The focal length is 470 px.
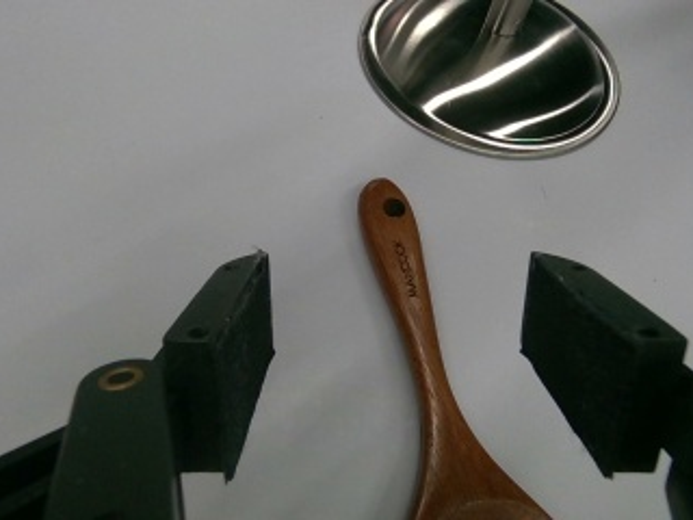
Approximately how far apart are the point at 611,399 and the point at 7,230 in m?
0.214

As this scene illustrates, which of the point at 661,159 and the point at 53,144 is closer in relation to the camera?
the point at 53,144

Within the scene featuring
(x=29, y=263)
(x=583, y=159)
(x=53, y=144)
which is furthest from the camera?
(x=583, y=159)

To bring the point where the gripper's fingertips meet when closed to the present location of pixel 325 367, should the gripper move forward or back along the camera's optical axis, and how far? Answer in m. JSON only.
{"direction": "forward", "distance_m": 0.060}

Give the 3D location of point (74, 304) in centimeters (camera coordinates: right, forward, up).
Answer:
(-10.2, 17.5, -1.7)

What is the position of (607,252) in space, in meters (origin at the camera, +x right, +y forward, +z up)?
(0.116, 0.208, 0.003)

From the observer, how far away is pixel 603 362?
74 millimetres

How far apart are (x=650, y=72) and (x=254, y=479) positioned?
297 mm

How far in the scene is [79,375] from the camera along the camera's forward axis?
6.43 inches

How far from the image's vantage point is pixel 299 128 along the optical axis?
0.226 metres

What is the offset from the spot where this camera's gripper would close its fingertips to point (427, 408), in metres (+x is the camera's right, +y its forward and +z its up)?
(0.017, 0.049, -0.045)

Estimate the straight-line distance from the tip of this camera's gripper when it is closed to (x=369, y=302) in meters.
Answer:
0.075

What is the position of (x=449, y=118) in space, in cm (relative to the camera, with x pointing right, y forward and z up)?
(5.1, 23.2, 7.0)

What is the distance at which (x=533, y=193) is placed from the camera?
22.0 cm

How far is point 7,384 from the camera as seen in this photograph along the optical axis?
16.0 centimetres

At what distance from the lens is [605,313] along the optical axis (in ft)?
0.247

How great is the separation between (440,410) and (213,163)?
0.466ft

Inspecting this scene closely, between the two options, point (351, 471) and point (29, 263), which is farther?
point (29, 263)

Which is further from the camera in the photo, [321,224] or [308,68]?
[308,68]

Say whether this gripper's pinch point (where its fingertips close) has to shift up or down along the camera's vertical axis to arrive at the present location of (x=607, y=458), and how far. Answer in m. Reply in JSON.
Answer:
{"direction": "down", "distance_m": 0.025}

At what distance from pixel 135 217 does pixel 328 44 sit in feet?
0.464

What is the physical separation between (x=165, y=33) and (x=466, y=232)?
0.624 feet

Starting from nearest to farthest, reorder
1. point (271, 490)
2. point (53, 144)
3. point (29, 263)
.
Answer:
1. point (271, 490)
2. point (29, 263)
3. point (53, 144)

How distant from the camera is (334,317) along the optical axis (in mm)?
182

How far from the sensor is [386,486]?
15.6 cm

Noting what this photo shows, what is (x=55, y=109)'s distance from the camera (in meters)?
0.218

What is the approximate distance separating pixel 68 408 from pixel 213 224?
8.5 cm
